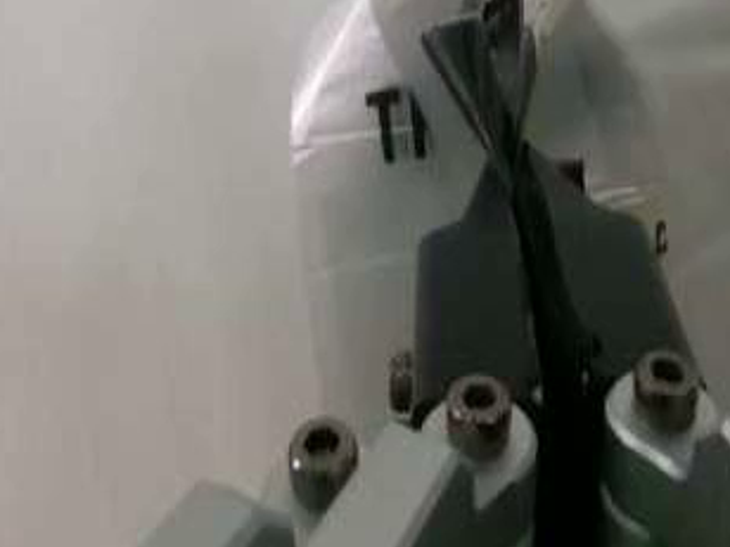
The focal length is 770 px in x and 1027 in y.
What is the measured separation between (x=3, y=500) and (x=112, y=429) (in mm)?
214

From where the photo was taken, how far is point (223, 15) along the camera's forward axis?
0.547 m

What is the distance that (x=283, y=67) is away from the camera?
1.755 feet

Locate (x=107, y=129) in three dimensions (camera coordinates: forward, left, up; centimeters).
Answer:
(63.7, 20.7, 8.9)

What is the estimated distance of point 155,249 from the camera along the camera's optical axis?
0.645 meters

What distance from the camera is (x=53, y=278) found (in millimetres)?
724

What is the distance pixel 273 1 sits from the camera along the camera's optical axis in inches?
20.60

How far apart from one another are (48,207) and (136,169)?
0.118 metres

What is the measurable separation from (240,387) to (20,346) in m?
0.271

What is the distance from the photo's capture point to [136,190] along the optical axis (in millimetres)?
638

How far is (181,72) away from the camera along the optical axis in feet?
1.909

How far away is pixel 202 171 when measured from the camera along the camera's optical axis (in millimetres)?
597

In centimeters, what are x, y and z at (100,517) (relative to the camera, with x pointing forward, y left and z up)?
(78.6, 25.4, -17.6)

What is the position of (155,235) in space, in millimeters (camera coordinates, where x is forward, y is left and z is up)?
(641, 168, 25)

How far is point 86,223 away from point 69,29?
0.411 feet

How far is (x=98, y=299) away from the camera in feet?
2.293
